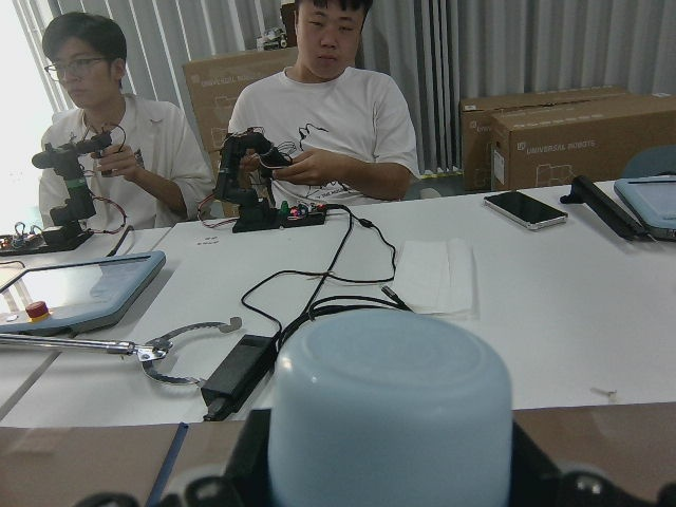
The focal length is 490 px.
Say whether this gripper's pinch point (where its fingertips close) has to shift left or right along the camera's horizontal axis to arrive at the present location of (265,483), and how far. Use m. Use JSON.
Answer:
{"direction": "left", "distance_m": 0.032}

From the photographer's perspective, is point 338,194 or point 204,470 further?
point 338,194

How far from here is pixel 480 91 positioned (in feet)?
10.281

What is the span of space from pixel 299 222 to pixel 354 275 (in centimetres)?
25.7

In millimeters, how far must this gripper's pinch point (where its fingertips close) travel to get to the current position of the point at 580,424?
313

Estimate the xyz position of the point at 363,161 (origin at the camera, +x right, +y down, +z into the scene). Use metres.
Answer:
(0.066, -0.257, 1.364)

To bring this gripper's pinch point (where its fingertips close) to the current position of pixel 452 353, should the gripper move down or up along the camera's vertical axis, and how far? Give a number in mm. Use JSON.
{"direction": "up", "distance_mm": 33}

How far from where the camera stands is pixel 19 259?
1.070 m

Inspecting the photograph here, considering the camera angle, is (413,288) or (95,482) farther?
(413,288)

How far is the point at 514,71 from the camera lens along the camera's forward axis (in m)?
3.076

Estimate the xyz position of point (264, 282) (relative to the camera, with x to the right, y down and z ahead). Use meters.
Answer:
(-0.129, 0.049, 0.836)

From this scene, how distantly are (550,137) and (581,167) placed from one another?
236 mm

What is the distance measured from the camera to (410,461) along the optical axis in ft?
0.319

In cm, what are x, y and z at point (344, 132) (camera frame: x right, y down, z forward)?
(1.3, -33.4, 135.6)

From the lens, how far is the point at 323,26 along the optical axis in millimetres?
1237

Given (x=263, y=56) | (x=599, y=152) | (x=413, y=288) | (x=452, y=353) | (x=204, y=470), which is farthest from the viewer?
(x=263, y=56)

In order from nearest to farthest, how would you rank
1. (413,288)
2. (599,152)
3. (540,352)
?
1. (540,352)
2. (413,288)
3. (599,152)

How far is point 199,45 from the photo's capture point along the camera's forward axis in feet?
9.977

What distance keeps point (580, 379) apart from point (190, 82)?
2.612 meters

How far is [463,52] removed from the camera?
3.036 metres

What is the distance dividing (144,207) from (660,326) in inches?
49.82

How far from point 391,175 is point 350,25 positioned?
0.393 metres

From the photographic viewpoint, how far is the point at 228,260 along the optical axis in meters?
0.930

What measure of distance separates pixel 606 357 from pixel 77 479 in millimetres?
560

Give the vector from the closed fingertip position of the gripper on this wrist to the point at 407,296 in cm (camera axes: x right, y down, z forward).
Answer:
(8.8, 0.6, 57.2)

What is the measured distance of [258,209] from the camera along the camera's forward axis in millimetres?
1048

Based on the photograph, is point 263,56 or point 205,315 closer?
point 205,315
